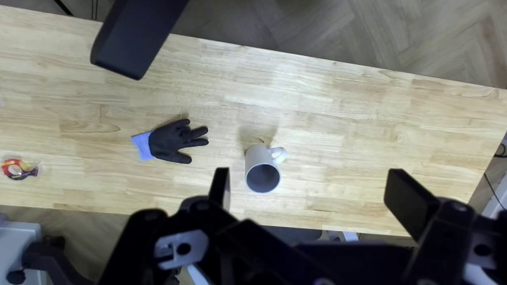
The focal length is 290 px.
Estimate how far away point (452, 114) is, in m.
0.801
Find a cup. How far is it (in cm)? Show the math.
Location: (257, 155)
Opposite edges: (255, 192), (267, 146)
Size in pixels = sqrt((267 - 255)^2 + (192 - 146)^2) = 48 px
Physical size: about 12.7 cm
Distance from the camera = focal length * physical size / size in pixels = 290 * 12.7 / 48 = 76.7 cm
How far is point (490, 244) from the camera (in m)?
0.112
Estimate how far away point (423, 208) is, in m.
0.126
